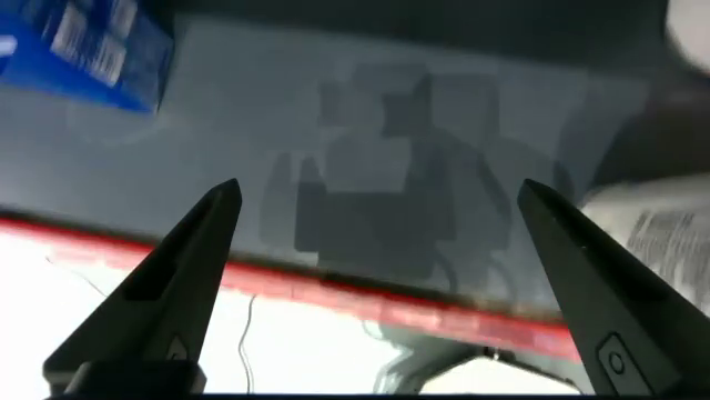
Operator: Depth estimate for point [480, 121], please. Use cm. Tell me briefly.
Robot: Somewhere near 20.1 centimetres.
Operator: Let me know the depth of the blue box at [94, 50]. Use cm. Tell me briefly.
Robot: Around 16.1 centimetres.
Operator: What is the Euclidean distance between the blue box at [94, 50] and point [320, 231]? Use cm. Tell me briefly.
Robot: Just about 13.2 centimetres.
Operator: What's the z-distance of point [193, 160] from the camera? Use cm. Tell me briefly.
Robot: Somewhere near 20.6 centimetres.
